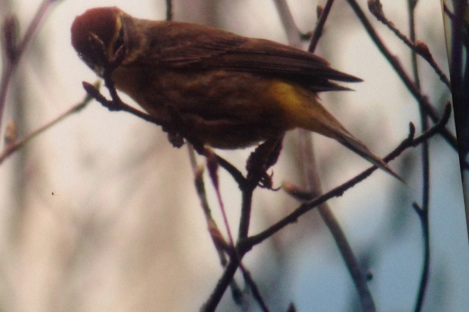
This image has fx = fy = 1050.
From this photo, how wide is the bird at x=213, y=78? 39 millimeters
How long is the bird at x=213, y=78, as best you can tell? 122 millimeters
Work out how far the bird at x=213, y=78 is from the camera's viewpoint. 365 millimeters
